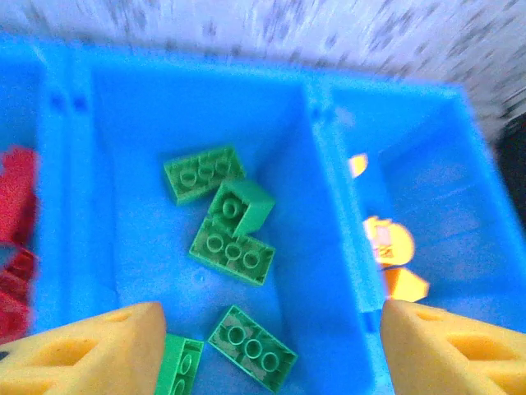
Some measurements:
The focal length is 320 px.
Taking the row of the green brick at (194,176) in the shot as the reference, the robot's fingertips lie below it.
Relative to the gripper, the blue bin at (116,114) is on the left.
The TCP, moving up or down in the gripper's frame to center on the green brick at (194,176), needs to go 2.7 centimetres down.
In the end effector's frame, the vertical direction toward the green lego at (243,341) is down.
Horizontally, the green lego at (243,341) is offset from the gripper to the left.
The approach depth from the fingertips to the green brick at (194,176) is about 17.8 centimetres.
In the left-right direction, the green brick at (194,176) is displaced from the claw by 6.3 centimetres to the left.
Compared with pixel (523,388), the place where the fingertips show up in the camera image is higher.
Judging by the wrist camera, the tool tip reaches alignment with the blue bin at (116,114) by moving up.
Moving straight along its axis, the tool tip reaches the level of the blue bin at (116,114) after 14.4 centimetres.
